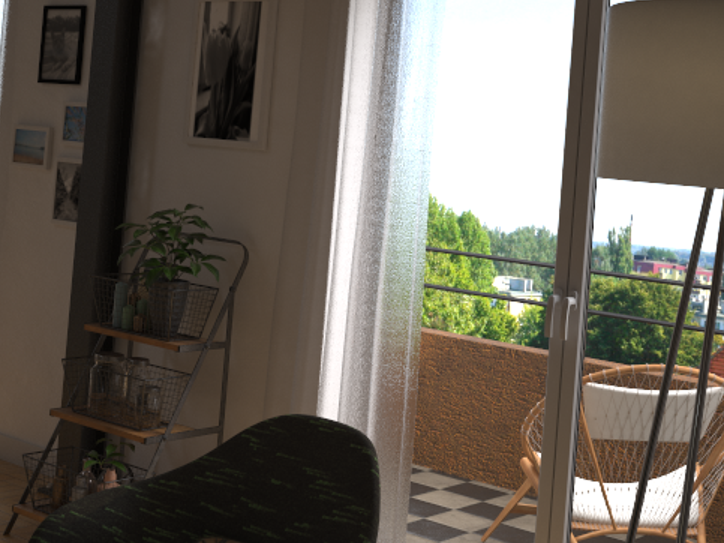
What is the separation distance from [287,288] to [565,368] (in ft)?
3.29

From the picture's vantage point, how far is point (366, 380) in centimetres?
452

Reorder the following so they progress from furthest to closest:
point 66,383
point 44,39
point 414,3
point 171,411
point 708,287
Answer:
point 44,39 → point 171,411 → point 66,383 → point 414,3 → point 708,287

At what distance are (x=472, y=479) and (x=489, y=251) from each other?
0.77 metres

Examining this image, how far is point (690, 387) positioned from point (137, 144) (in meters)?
2.34

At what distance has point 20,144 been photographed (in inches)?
223

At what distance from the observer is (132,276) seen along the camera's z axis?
4.76 m

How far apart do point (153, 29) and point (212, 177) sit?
682mm

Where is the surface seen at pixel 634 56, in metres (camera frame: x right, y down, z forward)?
(0.42, -0.33, 2.04)

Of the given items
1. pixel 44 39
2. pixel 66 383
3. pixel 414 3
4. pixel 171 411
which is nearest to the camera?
pixel 414 3

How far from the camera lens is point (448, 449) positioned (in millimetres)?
4668

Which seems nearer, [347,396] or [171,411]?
[347,396]

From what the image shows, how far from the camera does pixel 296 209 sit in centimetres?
468

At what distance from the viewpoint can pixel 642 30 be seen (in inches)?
79.6

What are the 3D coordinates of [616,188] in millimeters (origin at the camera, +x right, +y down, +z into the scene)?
(804, -266, 4252)

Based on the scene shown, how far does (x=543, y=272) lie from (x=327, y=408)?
86 cm

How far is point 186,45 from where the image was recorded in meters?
5.07

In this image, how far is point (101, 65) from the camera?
5.11 metres

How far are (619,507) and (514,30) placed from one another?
156 centimetres

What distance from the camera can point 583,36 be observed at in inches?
169

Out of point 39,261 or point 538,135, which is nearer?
point 538,135

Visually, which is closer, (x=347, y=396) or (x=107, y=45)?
(x=347, y=396)

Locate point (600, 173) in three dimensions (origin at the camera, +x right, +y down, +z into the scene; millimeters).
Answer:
(380, -158, 2141)
